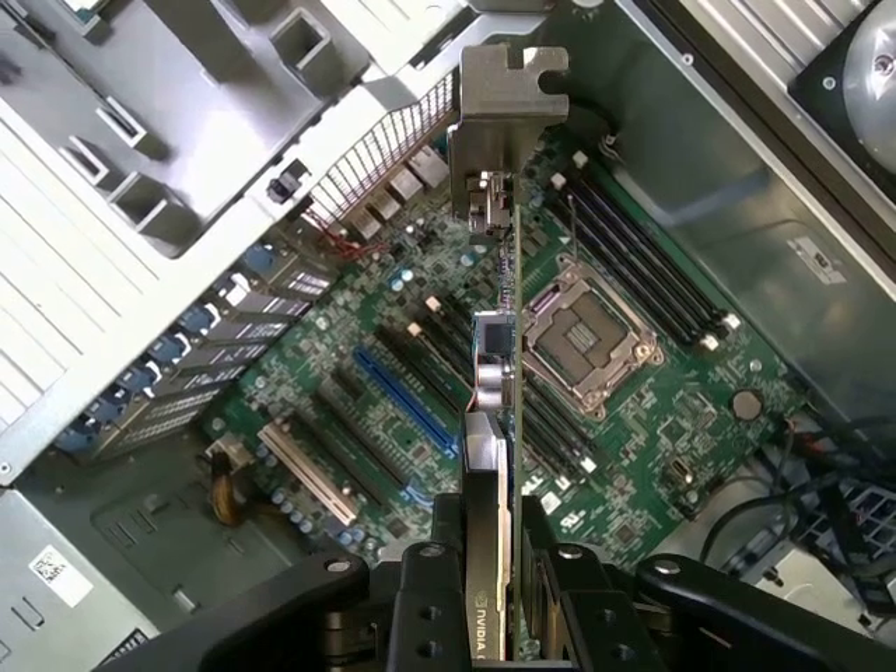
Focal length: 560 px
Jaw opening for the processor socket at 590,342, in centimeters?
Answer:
8.1
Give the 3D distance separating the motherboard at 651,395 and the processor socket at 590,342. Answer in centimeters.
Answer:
5.7
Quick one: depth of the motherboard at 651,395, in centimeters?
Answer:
37.8
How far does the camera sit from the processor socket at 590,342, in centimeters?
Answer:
37.6
